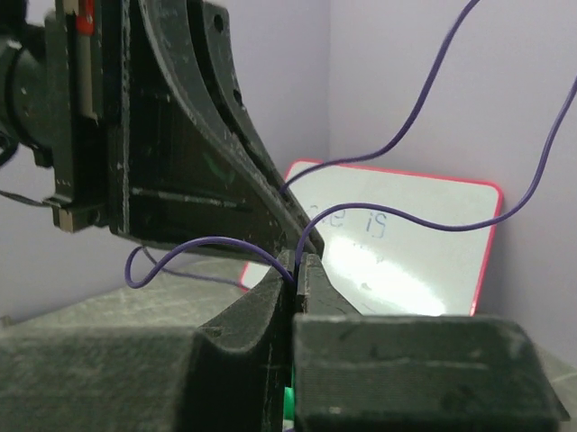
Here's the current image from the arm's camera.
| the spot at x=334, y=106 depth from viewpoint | 36.6 in |
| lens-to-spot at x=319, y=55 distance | 34.5 in |
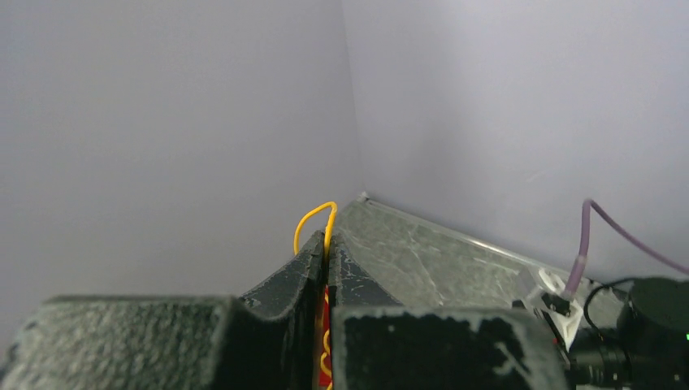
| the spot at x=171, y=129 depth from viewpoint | 23.0 in |
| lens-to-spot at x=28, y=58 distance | 16.5 in |
